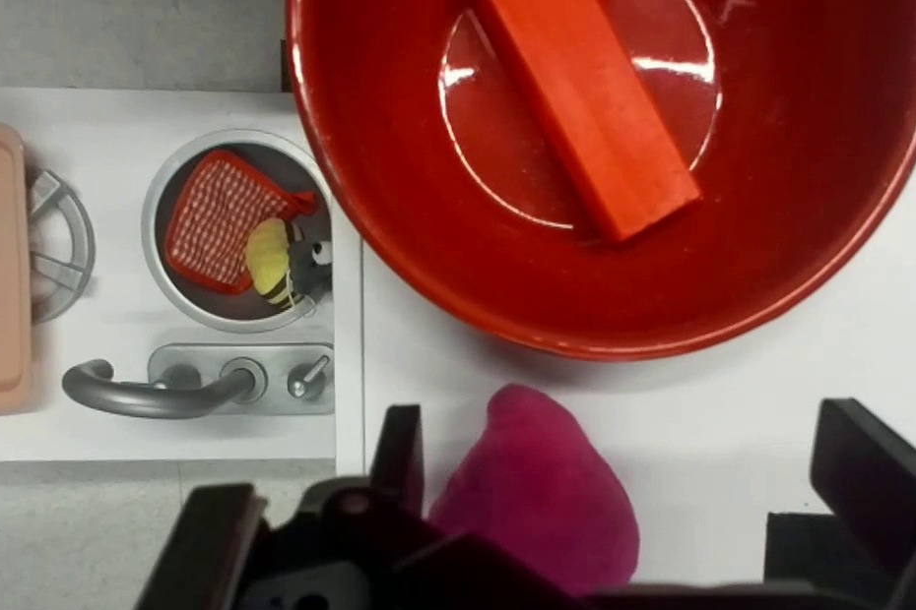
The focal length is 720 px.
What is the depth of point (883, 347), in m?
0.238
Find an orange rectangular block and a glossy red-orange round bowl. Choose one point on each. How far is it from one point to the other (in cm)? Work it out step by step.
Orange rectangular block: at (552, 34), depth ≈ 20.5 cm
Glossy red-orange round bowl: at (792, 84), depth ≈ 21.2 cm
Gap in the image plane ≈ 7.2 cm
Depth gap = 21.2 - 20.5 = 0.7 cm
Total distance = √(gap in the image plane² + depth gap²) = √(7.2² + 0.7²) = 7.2 cm
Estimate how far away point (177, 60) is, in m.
1.003
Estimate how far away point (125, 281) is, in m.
0.589
